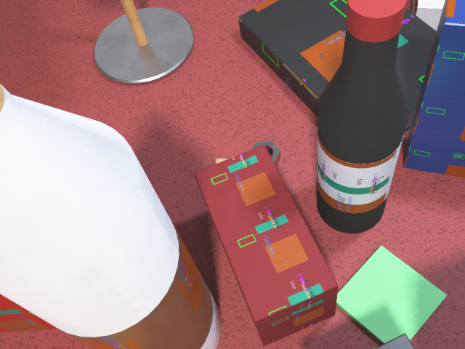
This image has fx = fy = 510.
Measured from the camera, the tile @ (389, 297) sits behind the bottle @ (362, 119) by 3.5in.
Out of the spot at (326, 16) and the spot at (381, 176), the one further from the camera is the spot at (326, 16).
Between the spot at (13, 235) and the box @ (268, 245), the nearer to the camera turns out to be the spot at (13, 235).
The distance of the bottle @ (362, 119) from the tile @ (389, 297) is about 6.5in.
